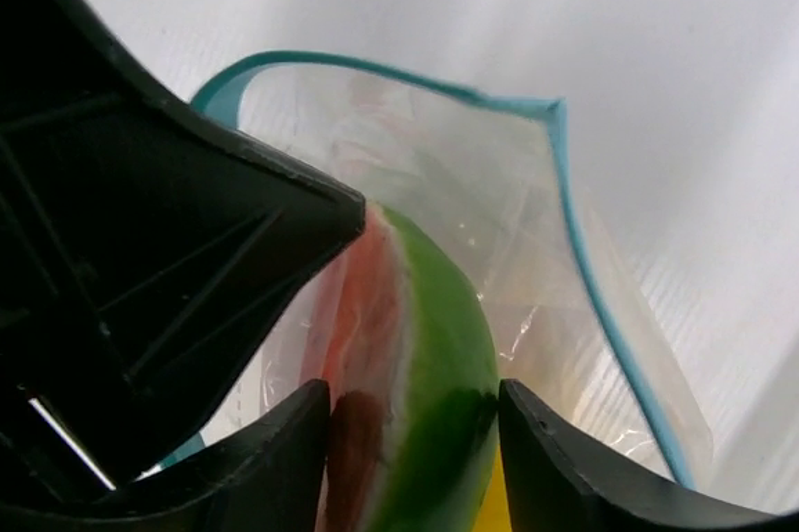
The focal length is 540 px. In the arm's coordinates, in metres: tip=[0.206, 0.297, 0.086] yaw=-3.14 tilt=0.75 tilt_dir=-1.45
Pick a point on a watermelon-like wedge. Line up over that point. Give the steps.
Watermelon-like wedge: pixel (400, 346)
Where the gripper would land: (412, 389)
Error right in the picture ≈ 0.000 m
Error up in the picture ≈ 0.017 m
Picture right, in the arm's axes = (cos(yaw), sin(yaw)) = (cos(-3.14), sin(-3.14)) = (-1.000, -0.002)
Picture up, in the arm's axes = (-sin(yaw), cos(yaw)) = (0.002, -1.000)
Move = error right × picture right + error up × picture up = 0.000 × (-1.000, -0.002) + 0.017 × (0.002, -1.000) = (0.000, -0.017) m
New position = tip + move = (0.206, 0.297) + (0.000, -0.017) = (0.206, 0.280) m
Distance to move = √(0.000² + (-0.017)²) = 0.017 m
Lined up before moving (within 0.02 m)? 0.017 < 0.02, so yes
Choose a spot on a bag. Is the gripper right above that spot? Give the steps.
Bag: pixel (470, 162)
Where the gripper would land: (412, 389)
Error right in the picture ≈ 0.013 m
Error up in the picture ≈ 0.071 m
Picture right, in the arm's axes = (cos(yaw), sin(yaw)) = (cos(-3.14), sin(-3.14)) = (-1.000, -0.002)
Picture up, in the arm's axes = (-sin(yaw), cos(yaw)) = (0.002, -1.000)
Move = error right × picture right + error up × picture up = 0.013 × (-1.000, -0.002) + 0.071 × (0.002, -1.000) = (-0.013, -0.071) m
New position = tip + move = (0.206, 0.297) + (-0.013, -0.071) = (0.193, 0.226) m
Distance to move = √((-0.013)² + (-0.071)²) = 0.072 m
Lined up (within 0.02 m)? 0.072 ≥ 0.02, so no
